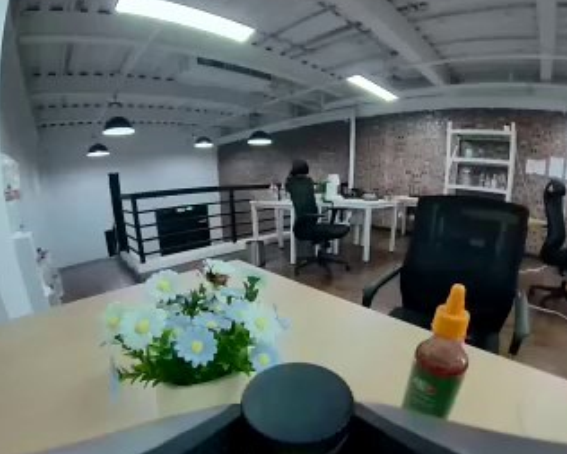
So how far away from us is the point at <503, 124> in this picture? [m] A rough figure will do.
That's 3.5 meters.

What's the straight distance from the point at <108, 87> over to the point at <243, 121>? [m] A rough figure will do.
Somewhere around 3.0 meters.

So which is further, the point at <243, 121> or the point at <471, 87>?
The point at <243, 121> is the more distant one.

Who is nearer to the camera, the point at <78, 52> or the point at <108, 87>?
It looks like the point at <78, 52> is nearer.

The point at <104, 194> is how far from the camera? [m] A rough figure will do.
5.4 meters or so.

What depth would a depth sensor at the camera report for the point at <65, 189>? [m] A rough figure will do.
Roughly 4.9 meters.

